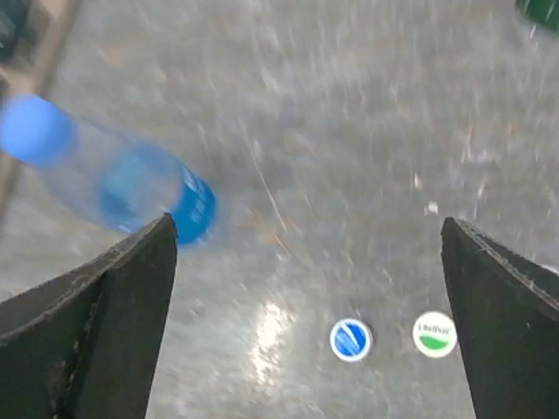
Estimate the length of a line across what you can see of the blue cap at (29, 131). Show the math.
Real span ≈ 3.2 cm
Opposite edges: (15, 158), (46, 101)
Span in pixels = √((46 − 15)² + (158 − 101)²) = 65 px
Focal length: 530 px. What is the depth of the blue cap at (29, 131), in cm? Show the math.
Depth = focal length × real span / span in pixels = 530 × 3.2 / 65 = 26.1 cm
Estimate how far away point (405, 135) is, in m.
0.45
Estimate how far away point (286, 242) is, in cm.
44.3
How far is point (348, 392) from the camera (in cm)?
39.6
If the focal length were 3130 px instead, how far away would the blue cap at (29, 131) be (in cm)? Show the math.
Depth = focal length × real span / span in pixels = 3130 × 3.2 / 65 = 154.1 cm
